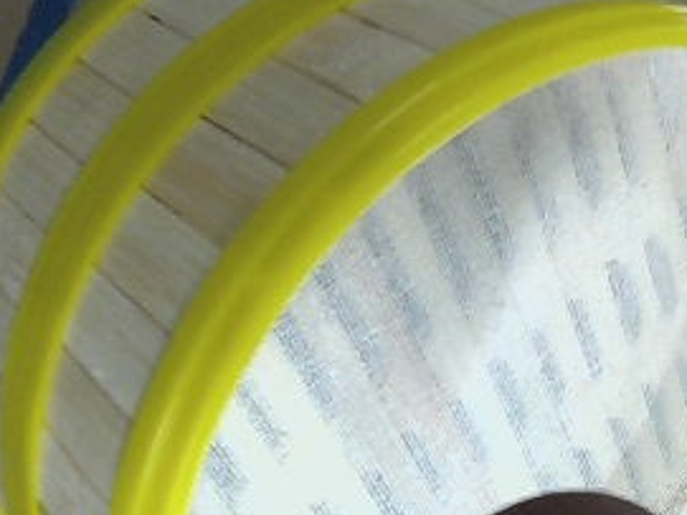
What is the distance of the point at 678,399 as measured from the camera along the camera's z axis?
1.116 feet

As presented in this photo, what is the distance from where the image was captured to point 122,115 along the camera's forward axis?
0.252 m

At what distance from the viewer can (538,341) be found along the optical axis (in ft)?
0.983

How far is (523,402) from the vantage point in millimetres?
306

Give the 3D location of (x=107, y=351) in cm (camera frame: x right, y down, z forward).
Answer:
(-4.4, 1.8, 22.6)

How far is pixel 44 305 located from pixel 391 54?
88mm

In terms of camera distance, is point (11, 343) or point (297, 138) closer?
point (297, 138)

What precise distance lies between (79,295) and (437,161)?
0.259 feet

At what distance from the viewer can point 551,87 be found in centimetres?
25.8

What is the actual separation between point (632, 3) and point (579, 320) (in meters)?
0.098

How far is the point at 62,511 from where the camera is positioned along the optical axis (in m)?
0.238

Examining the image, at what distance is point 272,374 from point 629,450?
0.135 m

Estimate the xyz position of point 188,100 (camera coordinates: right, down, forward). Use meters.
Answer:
(-0.030, -0.031, 0.241)

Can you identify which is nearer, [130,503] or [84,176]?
[130,503]

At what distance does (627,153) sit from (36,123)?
13.8 centimetres

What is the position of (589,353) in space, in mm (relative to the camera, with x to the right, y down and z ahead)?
(66, 26, 312)

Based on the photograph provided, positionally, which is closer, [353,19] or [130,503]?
[130,503]

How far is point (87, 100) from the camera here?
0.267m

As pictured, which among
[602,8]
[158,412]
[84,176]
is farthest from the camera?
[84,176]

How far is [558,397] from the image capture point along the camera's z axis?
313 millimetres

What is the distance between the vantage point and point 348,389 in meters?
0.269

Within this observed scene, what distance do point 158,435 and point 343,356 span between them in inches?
2.61

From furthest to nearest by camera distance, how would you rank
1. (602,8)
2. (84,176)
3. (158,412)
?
(84,176), (602,8), (158,412)
